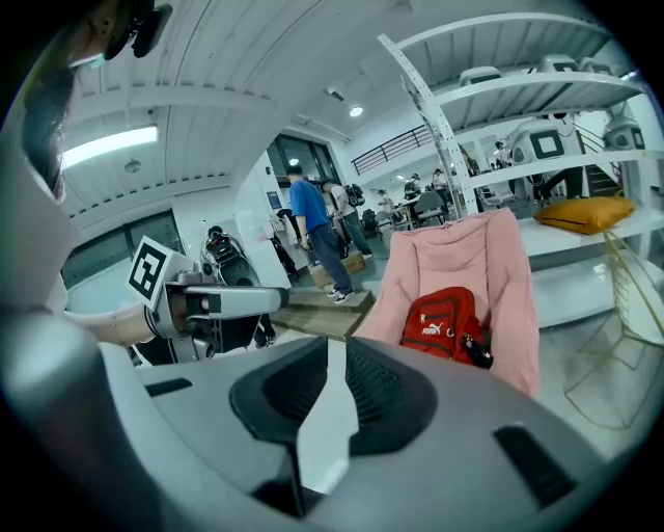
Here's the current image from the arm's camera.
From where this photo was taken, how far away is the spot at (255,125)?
157 centimetres.

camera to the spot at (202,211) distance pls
213 centimetres.

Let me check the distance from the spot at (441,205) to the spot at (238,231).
335 centimetres.

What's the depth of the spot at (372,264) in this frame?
239 centimetres.

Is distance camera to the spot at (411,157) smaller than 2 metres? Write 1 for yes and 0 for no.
0

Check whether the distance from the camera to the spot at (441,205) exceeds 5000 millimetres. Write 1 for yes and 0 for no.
0

